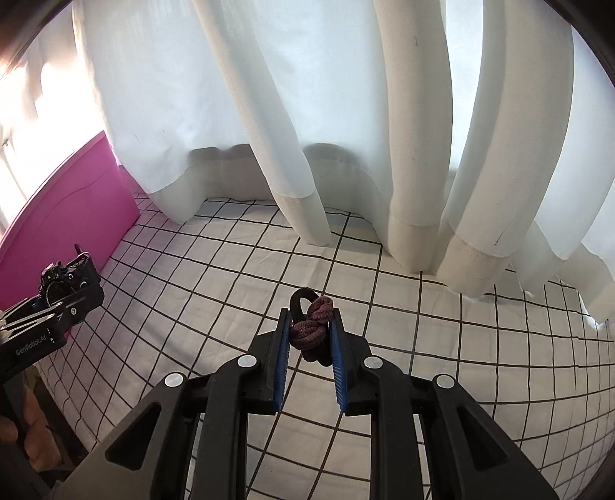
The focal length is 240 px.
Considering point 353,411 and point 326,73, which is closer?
point 353,411

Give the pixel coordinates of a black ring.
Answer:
(302, 300)

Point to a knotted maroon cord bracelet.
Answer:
(313, 327)

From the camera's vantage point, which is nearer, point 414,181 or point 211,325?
point 414,181

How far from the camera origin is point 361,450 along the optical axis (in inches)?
5.41

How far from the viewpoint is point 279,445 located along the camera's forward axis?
146 mm

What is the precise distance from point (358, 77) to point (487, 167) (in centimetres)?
14.0

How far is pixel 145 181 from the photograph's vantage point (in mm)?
272

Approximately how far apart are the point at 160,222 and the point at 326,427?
0.383m

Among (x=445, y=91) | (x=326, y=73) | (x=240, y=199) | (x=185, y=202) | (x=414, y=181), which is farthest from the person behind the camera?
(x=240, y=199)

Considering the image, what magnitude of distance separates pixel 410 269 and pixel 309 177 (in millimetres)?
139

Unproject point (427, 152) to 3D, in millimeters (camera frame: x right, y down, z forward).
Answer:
(82, -76, 137)

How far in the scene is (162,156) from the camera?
10.27 inches

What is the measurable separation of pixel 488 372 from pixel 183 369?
0.291m

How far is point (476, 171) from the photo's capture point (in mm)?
128

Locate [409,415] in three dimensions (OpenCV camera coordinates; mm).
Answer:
(28, 42, 51)

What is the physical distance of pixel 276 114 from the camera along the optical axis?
0.515ft

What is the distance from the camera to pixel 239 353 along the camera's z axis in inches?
7.83

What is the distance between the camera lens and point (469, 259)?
178 mm
